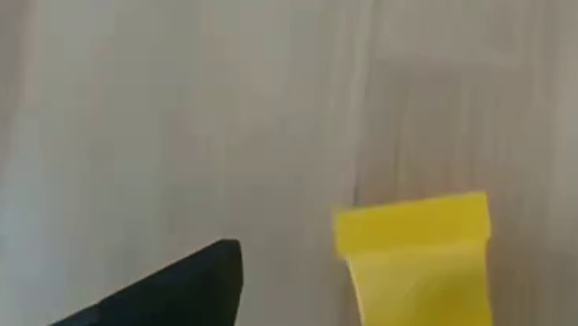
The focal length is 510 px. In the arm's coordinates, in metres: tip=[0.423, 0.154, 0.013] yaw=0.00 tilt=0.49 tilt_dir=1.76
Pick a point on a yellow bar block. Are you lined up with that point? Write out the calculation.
Yellow bar block: pixel (429, 325)
Spot straight below the gripper: (412, 272)
Offset right in the picture: about 0.004 m
Offset up in the picture: about -0.012 m
Picture right, in the arm's axes = (cos(yaw), sin(yaw)) = (cos(0.00), sin(0.00)) = (1.000, 0.000)
Picture up, in the arm's axes = (-sin(yaw), cos(yaw)) = (0.000, 1.000)
Move = offset right * picture right + offset up * picture up = 0.004 * (1.000, 0.000) + (-0.012) * (0.000, 1.000) = (0.004, -0.012) m
Goal = tip + move = (0.423, 0.154) + (0.004, -0.012) = (0.427, 0.142) m
Distance to move = sqrt(0.004^2 + (-0.012)^2) = 0.013 m
Lined up (within 0.02 m)? 0.013 < 0.02, so yes
